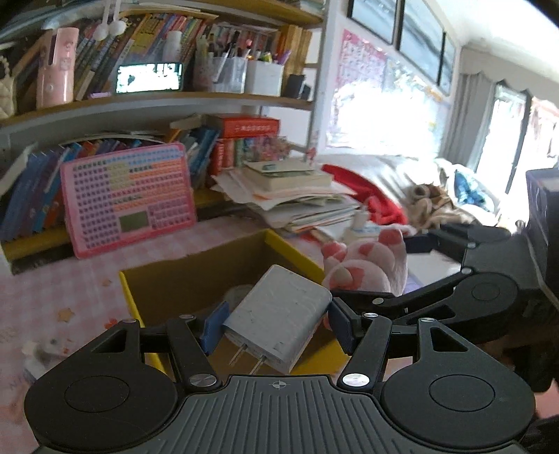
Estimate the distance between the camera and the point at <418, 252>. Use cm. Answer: 21.9cm.
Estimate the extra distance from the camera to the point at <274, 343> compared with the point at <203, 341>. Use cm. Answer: 2.2cm.
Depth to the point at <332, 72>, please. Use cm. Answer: 110.2cm.
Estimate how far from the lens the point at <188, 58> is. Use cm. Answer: 50.8cm.
